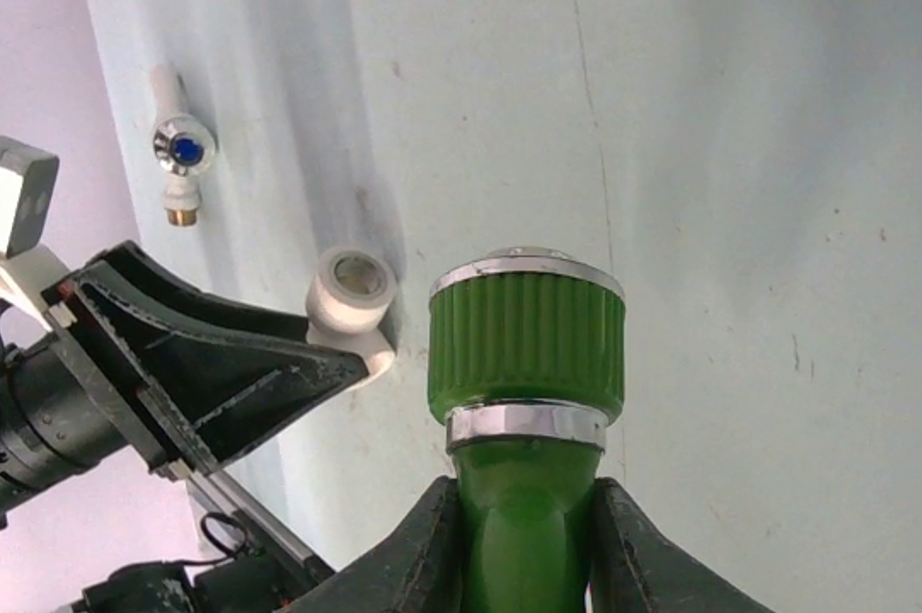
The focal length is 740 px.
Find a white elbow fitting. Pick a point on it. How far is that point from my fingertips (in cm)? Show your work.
Where the fingertips would meet: pixel (527, 489), depth ~ 14.9 cm
White elbow fitting: pixel (351, 290), depth ~ 34.4 cm
Ahead = object depth - fingertip depth = 34.4 - 14.9 = 19.5 cm
Right of the fingertips ~ -8.3 cm
Down from the fingertips ~ -7.0 cm
Total distance = sqrt(ahead**2 + right**2 + down**2) = sqrt(19.5**2 + (-8.3)**2 + (-7.0)**2) = 22.3 cm
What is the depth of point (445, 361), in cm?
13.0
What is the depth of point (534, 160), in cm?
25.6
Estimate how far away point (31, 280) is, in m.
0.30
